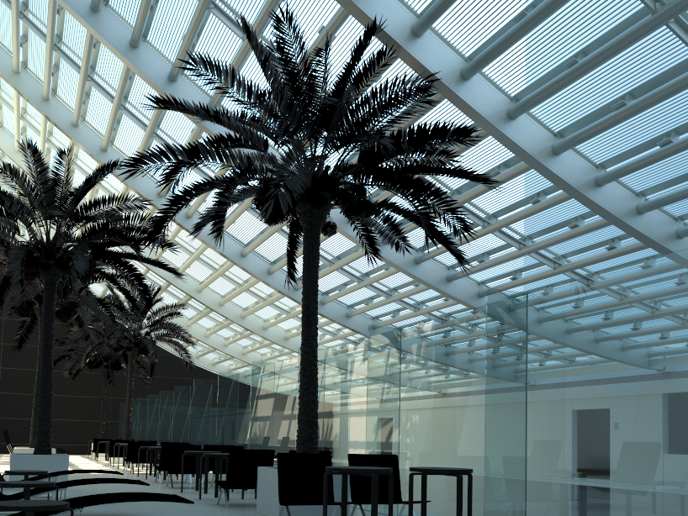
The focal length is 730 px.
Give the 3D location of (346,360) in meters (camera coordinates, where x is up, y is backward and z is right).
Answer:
(-1.67, -11.95, 0.03)

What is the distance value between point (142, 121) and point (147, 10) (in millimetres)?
4598

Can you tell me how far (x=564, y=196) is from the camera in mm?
12996

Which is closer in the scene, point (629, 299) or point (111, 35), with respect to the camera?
point (629, 299)

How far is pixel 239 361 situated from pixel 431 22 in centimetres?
2841

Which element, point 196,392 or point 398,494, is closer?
point 398,494

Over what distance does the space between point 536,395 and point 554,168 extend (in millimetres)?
5589

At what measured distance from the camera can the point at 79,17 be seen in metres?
15.8

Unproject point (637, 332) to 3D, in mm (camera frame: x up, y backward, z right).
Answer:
(-634, -6262, 2533)

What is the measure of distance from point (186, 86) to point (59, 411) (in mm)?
25639

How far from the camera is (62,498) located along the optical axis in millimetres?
11396

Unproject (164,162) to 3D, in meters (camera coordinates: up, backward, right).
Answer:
(1.22, -10.08, -2.36)

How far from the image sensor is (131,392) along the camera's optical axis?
2724 centimetres

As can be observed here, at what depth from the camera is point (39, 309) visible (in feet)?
64.6

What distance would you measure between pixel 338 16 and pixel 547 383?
710cm

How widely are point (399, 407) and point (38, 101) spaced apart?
1561 cm

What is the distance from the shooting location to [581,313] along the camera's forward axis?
6955 mm

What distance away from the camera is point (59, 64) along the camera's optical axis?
19.9m

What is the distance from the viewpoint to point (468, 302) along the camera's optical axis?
18.1 metres

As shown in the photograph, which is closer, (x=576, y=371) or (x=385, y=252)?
(x=576, y=371)

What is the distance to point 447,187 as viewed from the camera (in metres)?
15.0

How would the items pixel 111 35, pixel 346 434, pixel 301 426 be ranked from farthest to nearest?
pixel 111 35 > pixel 346 434 > pixel 301 426

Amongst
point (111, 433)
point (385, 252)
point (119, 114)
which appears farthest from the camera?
point (111, 433)
